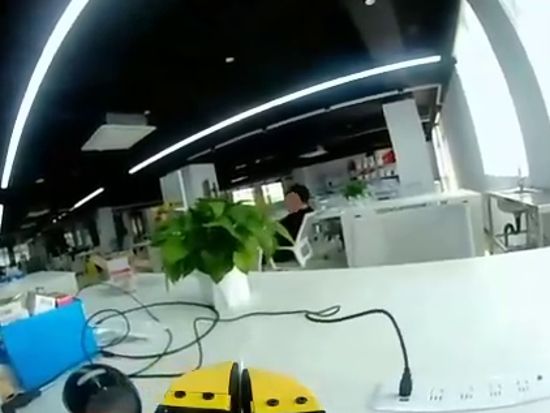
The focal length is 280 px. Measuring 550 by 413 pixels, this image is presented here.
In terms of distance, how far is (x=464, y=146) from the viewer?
3.77m

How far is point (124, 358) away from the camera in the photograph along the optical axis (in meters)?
0.47

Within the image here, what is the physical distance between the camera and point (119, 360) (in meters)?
0.46

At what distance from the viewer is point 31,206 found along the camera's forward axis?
4.36 m

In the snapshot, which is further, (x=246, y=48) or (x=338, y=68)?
(x=338, y=68)

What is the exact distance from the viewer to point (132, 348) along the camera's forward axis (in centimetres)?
51.7

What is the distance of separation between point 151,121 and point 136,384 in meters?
4.10

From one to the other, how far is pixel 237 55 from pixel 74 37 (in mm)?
1752

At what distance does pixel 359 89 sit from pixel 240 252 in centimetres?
440.8

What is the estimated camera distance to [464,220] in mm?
751

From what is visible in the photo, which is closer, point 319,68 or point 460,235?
point 460,235

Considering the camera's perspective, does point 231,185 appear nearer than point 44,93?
No

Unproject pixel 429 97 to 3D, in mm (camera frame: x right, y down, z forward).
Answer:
(3032, -2196, 4512)

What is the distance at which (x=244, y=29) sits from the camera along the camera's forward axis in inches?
91.97

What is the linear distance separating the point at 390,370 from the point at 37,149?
486.4cm

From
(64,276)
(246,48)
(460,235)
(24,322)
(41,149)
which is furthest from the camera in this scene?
(41,149)

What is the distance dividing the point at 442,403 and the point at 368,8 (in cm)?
304.4

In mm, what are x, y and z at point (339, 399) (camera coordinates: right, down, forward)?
(90, 248, 291)

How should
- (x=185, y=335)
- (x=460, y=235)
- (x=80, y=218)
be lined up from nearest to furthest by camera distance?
(x=185, y=335)
(x=460, y=235)
(x=80, y=218)

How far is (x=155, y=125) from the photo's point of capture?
391.8 centimetres

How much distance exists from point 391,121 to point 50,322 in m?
5.38

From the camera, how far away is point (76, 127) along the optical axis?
3.08 m

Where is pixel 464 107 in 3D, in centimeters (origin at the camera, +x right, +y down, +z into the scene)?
(290.0, -157.5, 330.0)
